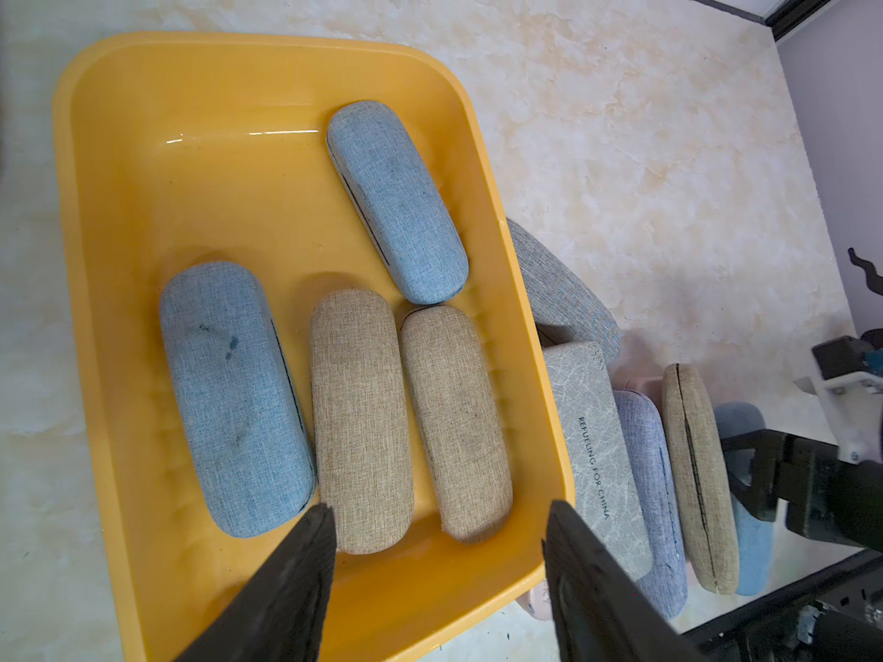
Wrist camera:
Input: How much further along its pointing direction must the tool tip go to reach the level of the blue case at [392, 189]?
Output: around 22.1 cm
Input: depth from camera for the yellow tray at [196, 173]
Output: around 26.8 cm
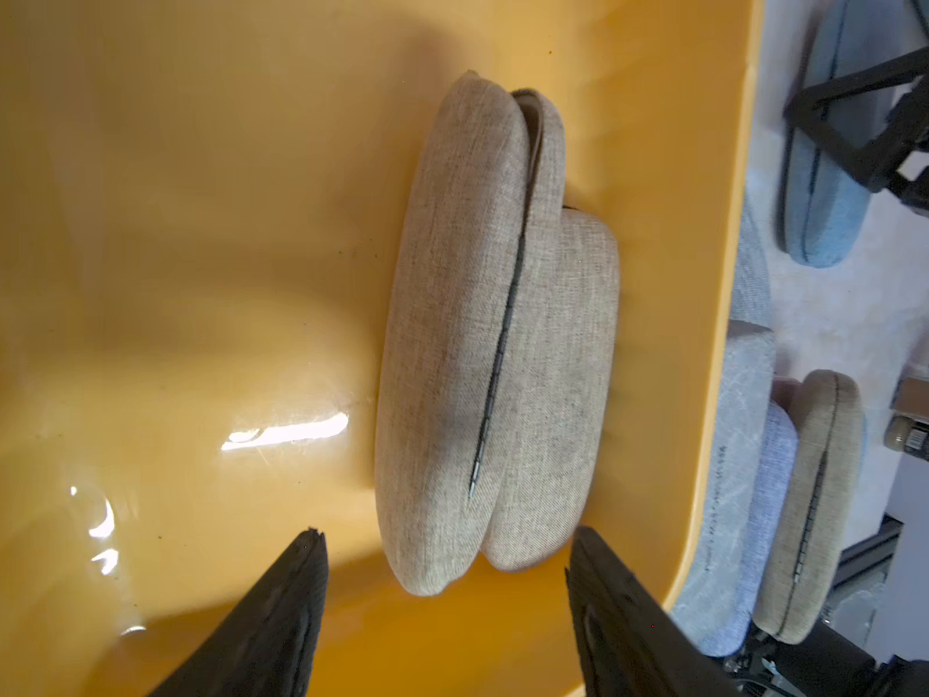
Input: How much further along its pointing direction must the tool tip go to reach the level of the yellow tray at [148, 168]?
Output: around 6.5 cm
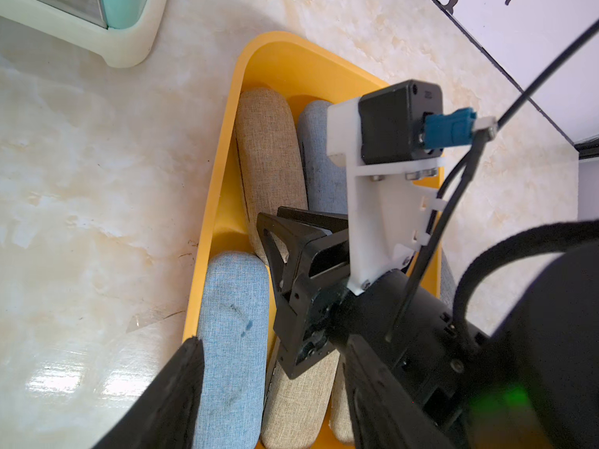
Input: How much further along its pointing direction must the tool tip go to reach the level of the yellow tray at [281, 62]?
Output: around 19.2 cm
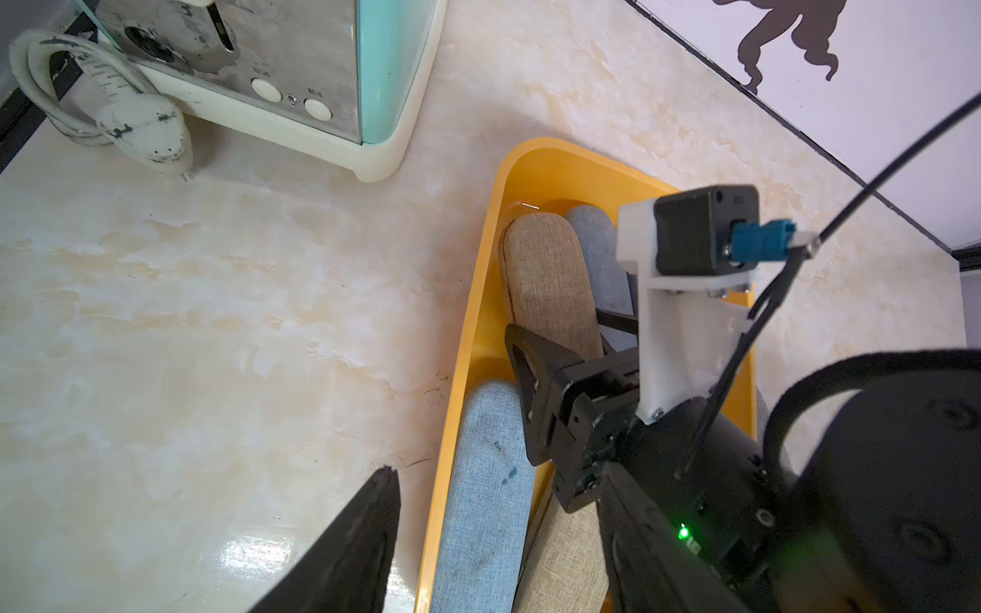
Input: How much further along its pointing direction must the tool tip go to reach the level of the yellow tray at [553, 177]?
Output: around 21.6 cm
